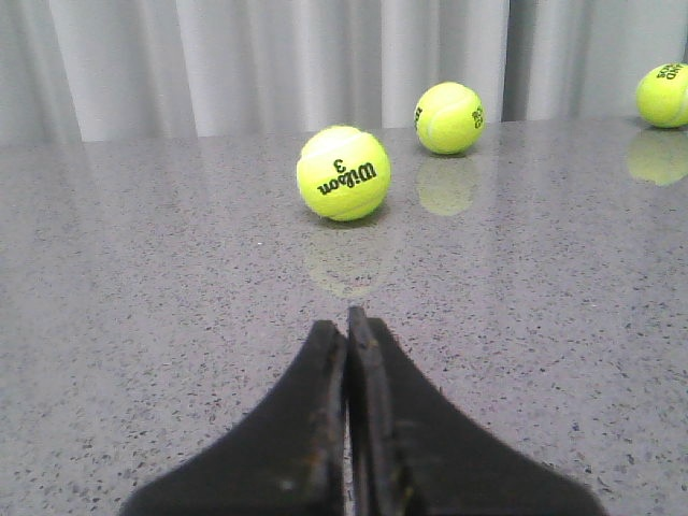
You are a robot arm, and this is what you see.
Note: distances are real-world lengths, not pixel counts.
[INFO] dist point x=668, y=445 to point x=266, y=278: 0.214 meters
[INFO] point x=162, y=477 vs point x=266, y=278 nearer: Point x=162, y=477
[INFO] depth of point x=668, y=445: 0.188 meters
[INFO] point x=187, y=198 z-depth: 0.461 meters
